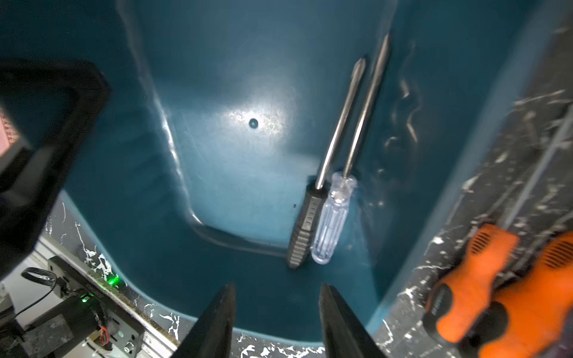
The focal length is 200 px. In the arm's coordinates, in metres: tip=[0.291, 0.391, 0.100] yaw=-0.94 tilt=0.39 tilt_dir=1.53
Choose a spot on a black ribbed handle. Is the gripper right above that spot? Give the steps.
Black ribbed handle: pixel (304, 223)
Spot straight below the gripper: (304, 235)
Gap right in the picture ~ 0.001 m
Gap up in the picture ~ 0.009 m
Picture right, in the arm's axes = (cos(yaw), sin(yaw)) = (cos(-0.94), sin(-0.94)) = (0.590, -0.808)
Picture up, in the arm's axes = (-sin(yaw), cos(yaw)) = (0.808, 0.590)
Move = gap right * picture right + gap up * picture up = 0.001 * (0.590, -0.808) + 0.009 * (0.808, 0.590) = (0.008, 0.005) m
New position = tip + move = (0.291, 0.391) + (0.008, 0.005) = (0.299, 0.396) m
Length of the move = sqrt(0.008**2 + 0.005**2) = 0.009 m
Lined up (within 0.02 m)? 0.009 < 0.02, so yes
